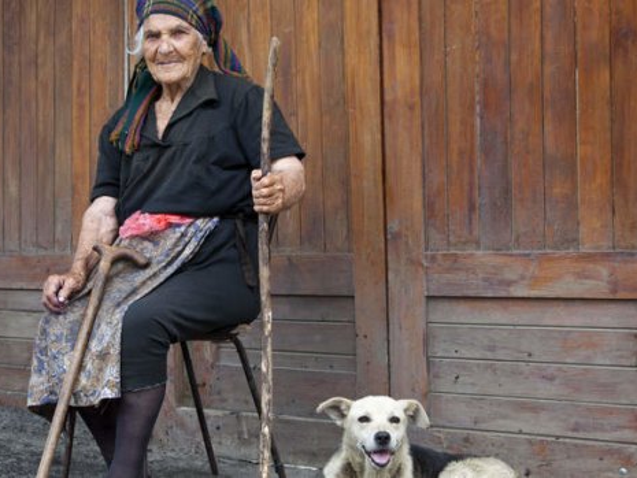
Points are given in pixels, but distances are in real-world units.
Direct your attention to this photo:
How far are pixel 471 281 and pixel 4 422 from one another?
3070mm

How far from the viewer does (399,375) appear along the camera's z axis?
3931 mm

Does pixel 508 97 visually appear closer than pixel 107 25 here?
Yes

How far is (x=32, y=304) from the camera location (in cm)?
527

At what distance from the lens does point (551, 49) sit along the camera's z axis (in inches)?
141

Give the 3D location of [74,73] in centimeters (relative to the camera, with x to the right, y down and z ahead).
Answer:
(-138, -94, 503)

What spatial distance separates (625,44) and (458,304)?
4.00ft

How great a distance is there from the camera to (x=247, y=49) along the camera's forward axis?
4.38 m

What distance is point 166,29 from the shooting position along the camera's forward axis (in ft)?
10.4

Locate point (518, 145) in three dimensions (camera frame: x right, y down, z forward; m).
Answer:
(0.81, -0.38, 3.66)

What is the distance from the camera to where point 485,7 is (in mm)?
3731

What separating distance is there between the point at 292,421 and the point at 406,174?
127 centimetres

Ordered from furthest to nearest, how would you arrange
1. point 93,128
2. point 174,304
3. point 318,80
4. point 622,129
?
point 93,128, point 318,80, point 622,129, point 174,304

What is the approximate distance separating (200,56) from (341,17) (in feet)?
3.36

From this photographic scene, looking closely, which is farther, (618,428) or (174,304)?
(618,428)

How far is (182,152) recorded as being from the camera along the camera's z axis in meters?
3.18

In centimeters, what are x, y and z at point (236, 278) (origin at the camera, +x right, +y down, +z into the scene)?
(-29, 14, 315)

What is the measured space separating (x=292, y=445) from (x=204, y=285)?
142 cm

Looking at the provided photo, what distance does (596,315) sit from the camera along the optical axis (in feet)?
11.5

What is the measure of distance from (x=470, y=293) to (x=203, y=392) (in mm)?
1538

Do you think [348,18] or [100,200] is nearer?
[100,200]

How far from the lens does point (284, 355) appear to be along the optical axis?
4282 mm

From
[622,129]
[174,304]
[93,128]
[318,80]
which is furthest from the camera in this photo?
[93,128]
